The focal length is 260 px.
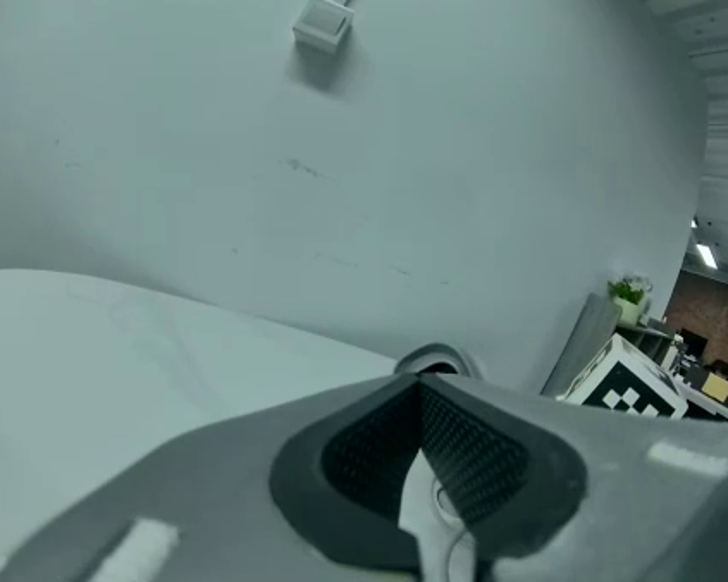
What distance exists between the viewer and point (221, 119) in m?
0.378

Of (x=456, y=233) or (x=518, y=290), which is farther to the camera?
(x=518, y=290)

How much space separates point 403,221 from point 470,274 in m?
0.209

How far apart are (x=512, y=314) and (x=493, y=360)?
147 mm

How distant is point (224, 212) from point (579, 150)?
864mm

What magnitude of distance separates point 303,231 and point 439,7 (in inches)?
21.60

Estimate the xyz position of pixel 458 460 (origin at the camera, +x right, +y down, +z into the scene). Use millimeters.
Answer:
(31, 63, 85)

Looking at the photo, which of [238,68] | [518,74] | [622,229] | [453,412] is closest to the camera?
[453,412]

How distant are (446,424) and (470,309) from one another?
55.4cm

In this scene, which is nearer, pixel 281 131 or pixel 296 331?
pixel 281 131

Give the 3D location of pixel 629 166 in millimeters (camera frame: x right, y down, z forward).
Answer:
(878, -386, 524)

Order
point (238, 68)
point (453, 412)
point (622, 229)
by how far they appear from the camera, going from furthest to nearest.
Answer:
point (622, 229) → point (238, 68) → point (453, 412)

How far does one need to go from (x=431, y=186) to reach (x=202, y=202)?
0.434m

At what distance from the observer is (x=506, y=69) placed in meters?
0.389

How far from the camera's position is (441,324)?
0.598 meters

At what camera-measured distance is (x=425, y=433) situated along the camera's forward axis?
0.107 m

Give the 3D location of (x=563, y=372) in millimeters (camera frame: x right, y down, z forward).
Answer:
(660, 311, 730)

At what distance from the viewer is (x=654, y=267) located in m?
0.733

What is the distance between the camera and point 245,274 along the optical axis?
0.488 metres

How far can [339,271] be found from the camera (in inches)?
20.17

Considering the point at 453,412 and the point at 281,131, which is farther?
the point at 281,131

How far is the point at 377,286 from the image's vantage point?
536 mm

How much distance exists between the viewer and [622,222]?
60.0 centimetres
